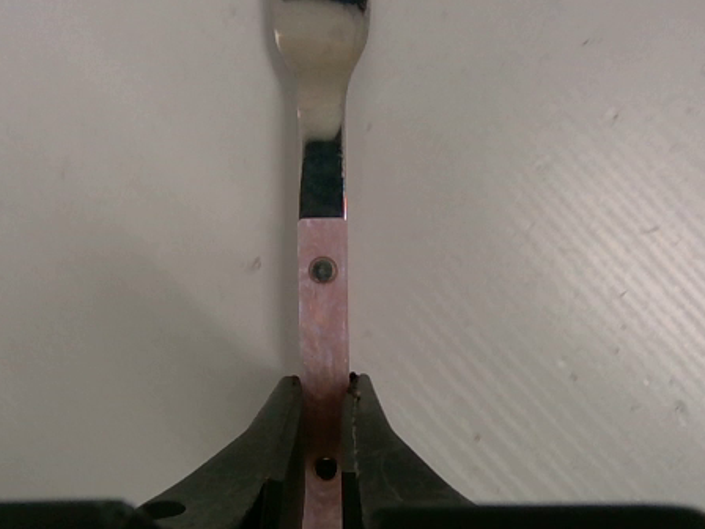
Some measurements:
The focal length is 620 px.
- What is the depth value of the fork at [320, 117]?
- 15.0 centimeters.
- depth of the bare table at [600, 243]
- 15.5 centimeters.
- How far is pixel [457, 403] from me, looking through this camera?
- 15.6 centimeters.
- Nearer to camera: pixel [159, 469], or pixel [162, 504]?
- Pixel [162, 504].
